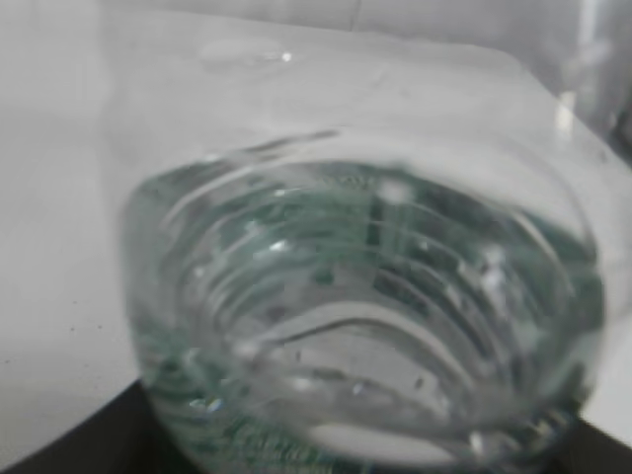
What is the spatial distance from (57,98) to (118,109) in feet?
0.128

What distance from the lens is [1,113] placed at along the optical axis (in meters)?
0.291

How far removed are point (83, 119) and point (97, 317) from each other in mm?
172

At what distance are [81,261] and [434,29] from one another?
545 millimetres

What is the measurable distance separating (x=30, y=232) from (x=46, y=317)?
0.053 metres

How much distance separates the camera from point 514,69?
55.1cm

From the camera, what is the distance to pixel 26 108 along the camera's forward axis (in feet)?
0.992

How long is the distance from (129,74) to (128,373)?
0.294 m

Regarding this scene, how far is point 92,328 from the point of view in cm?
16.6

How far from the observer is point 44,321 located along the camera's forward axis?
0.165 meters

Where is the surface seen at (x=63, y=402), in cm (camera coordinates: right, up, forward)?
(-7.3, -5.2, 14.1)

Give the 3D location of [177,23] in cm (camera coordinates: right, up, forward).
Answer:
(-15.0, 21.4, 53.0)

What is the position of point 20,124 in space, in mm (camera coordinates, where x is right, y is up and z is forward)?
(-170, 55, 282)

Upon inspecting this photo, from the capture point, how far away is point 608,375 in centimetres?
17.7

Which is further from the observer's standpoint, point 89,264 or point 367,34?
point 367,34

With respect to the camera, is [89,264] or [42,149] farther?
[42,149]

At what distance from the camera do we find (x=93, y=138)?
280mm

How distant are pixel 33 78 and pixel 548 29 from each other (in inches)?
21.40

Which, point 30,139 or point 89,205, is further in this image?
point 30,139

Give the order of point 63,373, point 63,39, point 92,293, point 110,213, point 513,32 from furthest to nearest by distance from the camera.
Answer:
point 513,32
point 63,39
point 110,213
point 92,293
point 63,373

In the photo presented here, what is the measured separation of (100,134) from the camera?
0.286 meters

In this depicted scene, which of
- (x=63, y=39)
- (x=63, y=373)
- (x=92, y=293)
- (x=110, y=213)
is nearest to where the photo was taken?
(x=63, y=373)

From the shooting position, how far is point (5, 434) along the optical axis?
131mm
